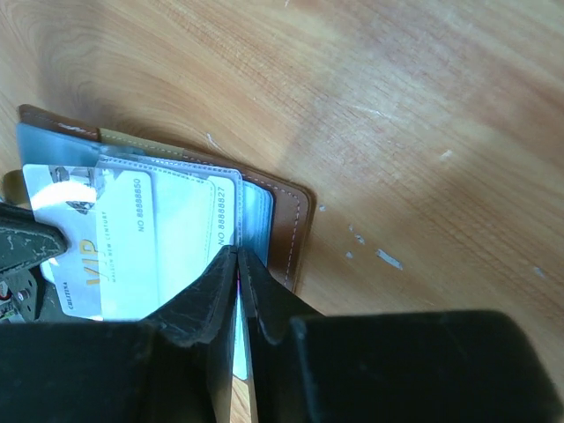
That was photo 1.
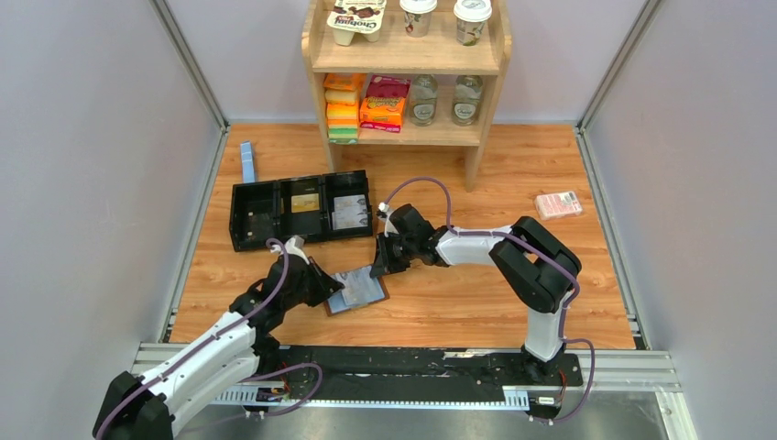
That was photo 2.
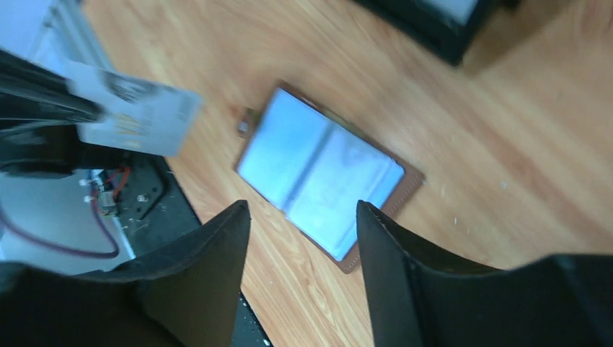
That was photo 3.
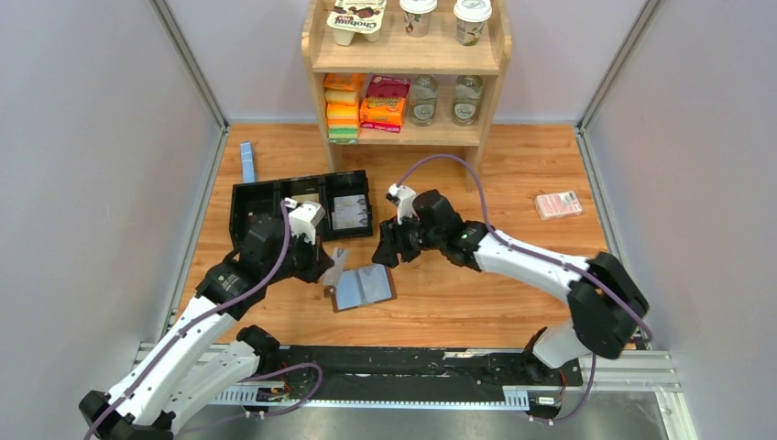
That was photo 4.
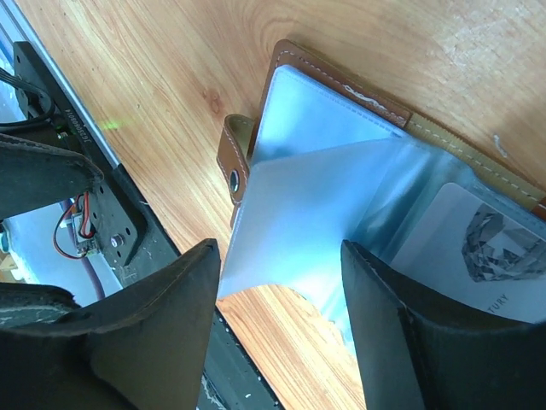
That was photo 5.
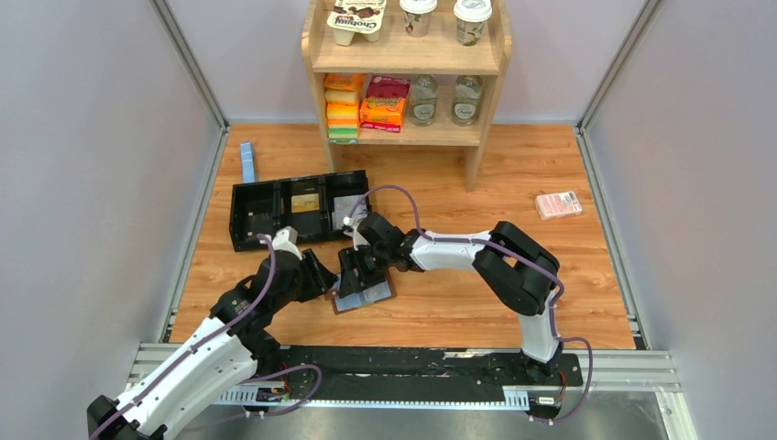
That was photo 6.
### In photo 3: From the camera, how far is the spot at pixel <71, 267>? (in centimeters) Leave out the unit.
47.4

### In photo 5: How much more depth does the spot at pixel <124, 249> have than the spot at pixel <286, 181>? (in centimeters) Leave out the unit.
17.6

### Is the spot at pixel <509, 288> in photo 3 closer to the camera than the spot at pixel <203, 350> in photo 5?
yep

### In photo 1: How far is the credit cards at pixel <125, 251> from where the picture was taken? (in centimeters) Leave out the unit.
16.4

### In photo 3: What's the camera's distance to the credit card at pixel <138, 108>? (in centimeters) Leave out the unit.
15.9

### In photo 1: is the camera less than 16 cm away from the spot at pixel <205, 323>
yep

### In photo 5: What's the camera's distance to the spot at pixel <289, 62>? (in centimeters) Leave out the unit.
13.6

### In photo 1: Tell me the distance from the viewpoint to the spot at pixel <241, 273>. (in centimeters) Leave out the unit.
11.8

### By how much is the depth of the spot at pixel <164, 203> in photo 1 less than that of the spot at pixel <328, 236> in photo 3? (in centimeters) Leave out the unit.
11.3

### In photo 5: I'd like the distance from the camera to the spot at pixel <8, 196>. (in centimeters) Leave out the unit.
11.7

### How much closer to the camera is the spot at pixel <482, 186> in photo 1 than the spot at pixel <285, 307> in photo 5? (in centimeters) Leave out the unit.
9.6

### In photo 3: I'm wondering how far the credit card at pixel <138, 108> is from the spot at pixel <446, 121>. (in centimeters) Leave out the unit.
20.5

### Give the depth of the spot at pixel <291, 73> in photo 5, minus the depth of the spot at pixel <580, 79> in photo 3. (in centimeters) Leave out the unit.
-6.6

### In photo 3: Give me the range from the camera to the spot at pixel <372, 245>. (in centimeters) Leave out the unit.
11.2

